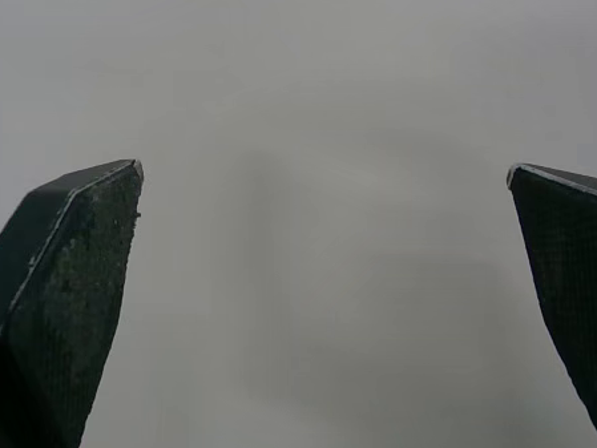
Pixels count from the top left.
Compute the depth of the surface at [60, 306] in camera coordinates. 0.064 m
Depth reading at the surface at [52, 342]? 0.063 m
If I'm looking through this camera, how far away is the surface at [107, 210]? 0.080 m
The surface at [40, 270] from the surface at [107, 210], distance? 0.021 m
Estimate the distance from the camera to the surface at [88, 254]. 0.072 m
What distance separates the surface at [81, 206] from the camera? 0.071 m
